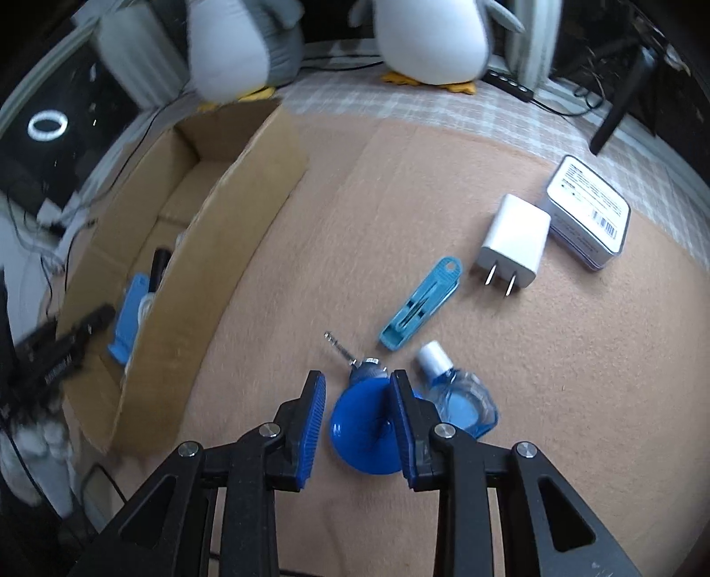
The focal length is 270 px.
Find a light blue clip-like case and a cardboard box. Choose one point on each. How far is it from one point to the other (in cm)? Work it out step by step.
Light blue clip-like case: at (422, 304), depth ≈ 13.3 cm
Cardboard box: at (231, 208), depth ≈ 13.7 cm
Offset across the image ≈ 11.7 cm
Depth offset = 13.7 - 13.3 = 0.4 cm
Total distance = sqrt(offset across the image^2 + depth offset^2) = sqrt(11.7^2 + 0.4^2) = 11.7 cm
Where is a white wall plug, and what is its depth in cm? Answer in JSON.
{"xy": [514, 242], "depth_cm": 12.9}
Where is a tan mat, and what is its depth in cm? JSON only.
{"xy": [577, 377], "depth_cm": 12.0}
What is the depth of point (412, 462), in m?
0.067
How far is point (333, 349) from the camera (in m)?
0.153
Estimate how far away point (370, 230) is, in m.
0.172
